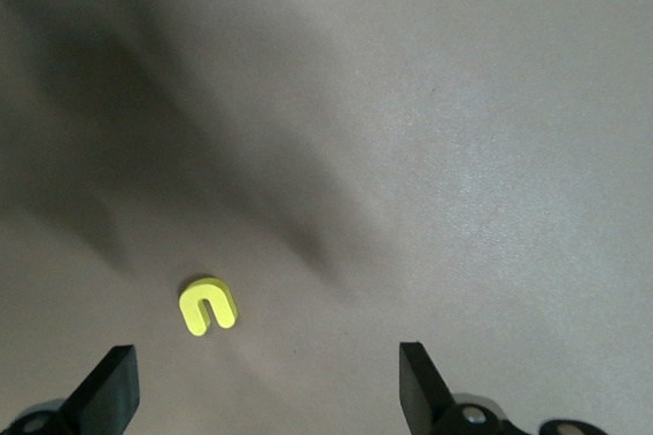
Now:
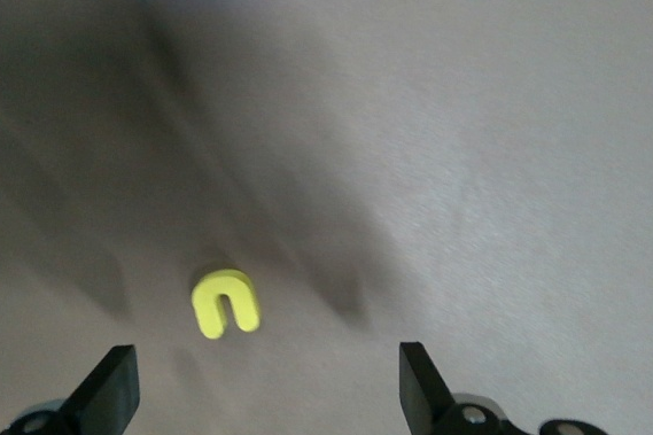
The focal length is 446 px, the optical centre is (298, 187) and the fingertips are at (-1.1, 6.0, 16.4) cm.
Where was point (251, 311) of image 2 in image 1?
[229, 312]
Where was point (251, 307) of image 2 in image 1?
[229, 308]
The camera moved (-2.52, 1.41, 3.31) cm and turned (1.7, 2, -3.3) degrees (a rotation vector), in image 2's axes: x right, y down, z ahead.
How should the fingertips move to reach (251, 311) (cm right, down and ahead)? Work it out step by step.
In image 1: (229, 312)
Lens distortion: small
Corrected for the turn = (229, 312) rotated by (-1.7, -2, 3.3) degrees = (205, 323)
Parallax in x = 205 - 251 = -46 px
Pixels from centre = 205 - 298 = -93 px
Depth = (focal length * move right - pixels from centre * move ahead) / parallax = (446 * (-2.52) - (-93) * 3.31) / (-46) = (-1123.92 - (-307.83)) / (-46) = -816.09 / (-46) = 17.7 cm
Right of the camera = (x - centre x) * depth / focal length = (251 - 298) * 17.7 / 446 = -1.9 cm
Down from the camera = (y - centre y) * depth / focal length = (311 - 187) * 17.7 / 446 = 4.9 cm
Offset = (right, down, depth) - fingertips = (-1.9, 4.9, 17.7) - (-1.1, 6.0, 16.4) = (-0.8, -1.1, 1.3) cm
Between the fingers? maybe
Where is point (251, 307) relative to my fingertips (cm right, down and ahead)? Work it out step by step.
In image 1: (229, 308)
Lens distortion: small
Corrected for the turn = (229, 308) rotated by (-1.7, -2, 3.3) degrees = (205, 318)
Parallax in x = 205 - 251 = -46 px
Pixels from centre = 205 - 298 = -93 px
Depth = (focal length * move right - pixels from centre * move ahead) / parallax = (446 * (-2.52) - (-93) * 3.31) / (-46) = (-1123.92 - (-307.83)) / (-46) = -816.09 / (-46) = 17.7 cm
Right of the camera = (x - centre x) * depth / focal length = (251 - 298) * 17.7 / 446 = -1.9 cm
Down from the camera = (y - centre y) * depth / focal length = (307 - 187) * 17.7 / 446 = 4.8 cm
Offset = (right, down, depth) - fingertips = (-1.9, 4.8, 17.7) - (-1.1, 6.0, 16.4) = (-0.8, -1.2, 1.3) cm
Between the fingers? maybe
